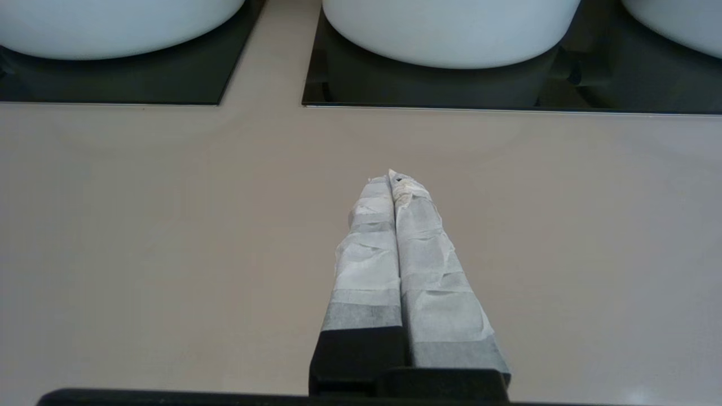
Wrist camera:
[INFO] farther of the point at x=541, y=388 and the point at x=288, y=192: The point at x=288, y=192.
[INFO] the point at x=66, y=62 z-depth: 40.3 centimetres.
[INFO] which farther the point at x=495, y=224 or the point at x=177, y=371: The point at x=495, y=224.
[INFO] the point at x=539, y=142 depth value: 32.3 centimetres.
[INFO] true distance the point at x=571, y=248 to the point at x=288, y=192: 21.3 centimetres.
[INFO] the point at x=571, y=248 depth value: 25.5 centimetres.
